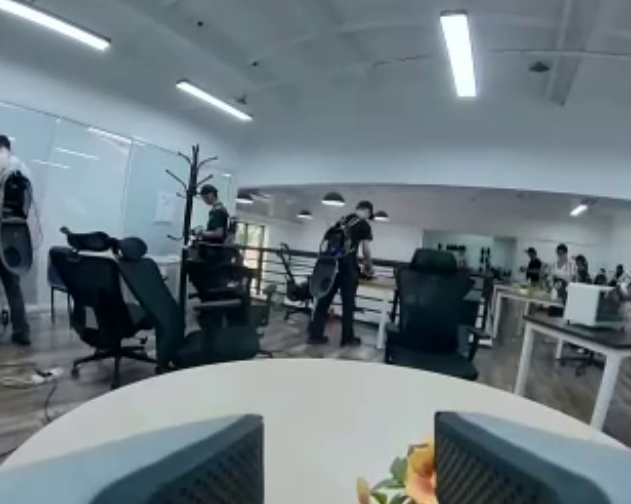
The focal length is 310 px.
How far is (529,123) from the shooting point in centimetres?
339.1

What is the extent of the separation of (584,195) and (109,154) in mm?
6223

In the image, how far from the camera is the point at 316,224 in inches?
229.40

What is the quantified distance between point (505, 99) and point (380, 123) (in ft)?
6.06

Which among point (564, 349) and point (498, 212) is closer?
point (564, 349)

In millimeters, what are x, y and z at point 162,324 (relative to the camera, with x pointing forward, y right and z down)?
(1621, -848, 391)

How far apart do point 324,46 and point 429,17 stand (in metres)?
1.40

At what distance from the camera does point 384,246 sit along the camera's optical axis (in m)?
5.62

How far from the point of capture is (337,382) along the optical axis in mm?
716

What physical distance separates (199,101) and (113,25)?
1.91 meters

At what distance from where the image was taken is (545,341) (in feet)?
12.87

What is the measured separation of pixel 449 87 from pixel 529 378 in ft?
13.07

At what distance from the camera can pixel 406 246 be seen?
532.3 centimetres

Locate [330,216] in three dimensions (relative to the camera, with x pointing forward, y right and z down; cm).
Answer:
(570.3, 27.7, -66.8)

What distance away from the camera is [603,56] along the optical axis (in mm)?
1688

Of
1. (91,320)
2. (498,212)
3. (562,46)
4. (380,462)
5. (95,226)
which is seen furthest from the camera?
(498,212)

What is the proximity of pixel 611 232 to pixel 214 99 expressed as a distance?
650.2 centimetres

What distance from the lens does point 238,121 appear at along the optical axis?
5614mm

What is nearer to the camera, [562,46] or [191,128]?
[562,46]

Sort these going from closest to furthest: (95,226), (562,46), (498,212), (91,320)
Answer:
(91,320), (562,46), (95,226), (498,212)

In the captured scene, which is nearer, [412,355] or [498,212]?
[412,355]

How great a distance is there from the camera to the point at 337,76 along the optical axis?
430.8 centimetres

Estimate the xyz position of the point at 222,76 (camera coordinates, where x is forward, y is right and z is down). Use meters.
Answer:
(4.377, -1.458, -2.660)
